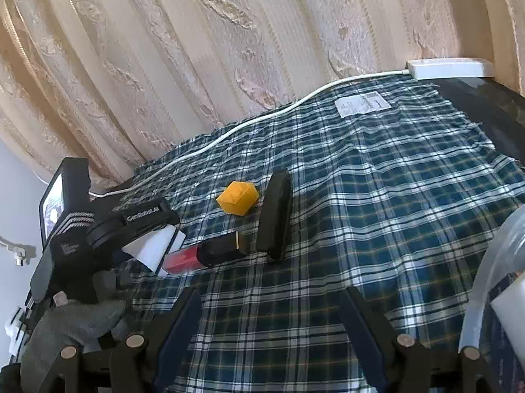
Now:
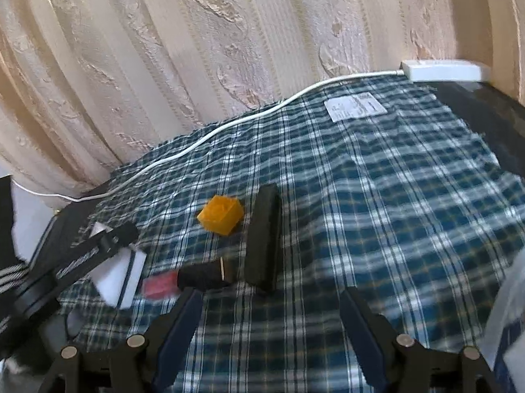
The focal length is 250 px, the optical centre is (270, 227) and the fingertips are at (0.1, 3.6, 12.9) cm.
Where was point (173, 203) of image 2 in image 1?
[195, 192]
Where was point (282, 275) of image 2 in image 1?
[290, 247]
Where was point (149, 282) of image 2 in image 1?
[170, 258]
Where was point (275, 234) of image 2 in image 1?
[285, 212]
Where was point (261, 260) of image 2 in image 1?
[271, 233]
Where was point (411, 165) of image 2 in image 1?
[410, 152]
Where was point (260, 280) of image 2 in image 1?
[271, 247]
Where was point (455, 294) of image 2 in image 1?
[448, 259]
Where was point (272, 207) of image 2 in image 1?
[283, 189]
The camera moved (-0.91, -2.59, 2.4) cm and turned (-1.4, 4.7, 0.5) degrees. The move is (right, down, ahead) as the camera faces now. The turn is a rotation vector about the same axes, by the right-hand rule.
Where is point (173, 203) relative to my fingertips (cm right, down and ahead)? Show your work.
Same point in image 1: (195, 192)
Lens distortion: small
Without the rotation = (195, 192) rotated by (1.4, -4.7, -0.5) degrees = (171, 185)
Parallax in y = 185 − 203 = -18 px
Pixels from centre = 185 − 227 = -42 px
Depth = (focal length × move down − pixels from centre × move ahead) / parallax = (250 × (-2.59) − (-42) × 2.4) / (-18) = (-647.5 − (-100.8)) / (-18) = -546.7 / (-18) = 30.4 cm
Right of the camera ≈ -12.5 cm
Down from the camera ≈ -3.0 cm
Offset = (right, down, depth) − fingertips = (-12.5, -3.0, 30.4) − (0.1, 3.6, 12.9) = (-12.6, -6.6, 17.5) cm
Between the fingers? no
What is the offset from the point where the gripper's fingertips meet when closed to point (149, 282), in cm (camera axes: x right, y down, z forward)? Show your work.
Same point in image 1: (170, 258)
Lens distortion: too large to triangulate
Depth ≈ 21.1 cm
Right of the camera ≈ -11.4 cm
Down from the camera ≈ 5.3 cm
Offset = (right, down, depth) − fingertips = (-11.4, 5.3, 21.1) − (0.1, 3.6, 12.9) = (-11.5, 1.7, 8.2) cm
Between the fingers? no
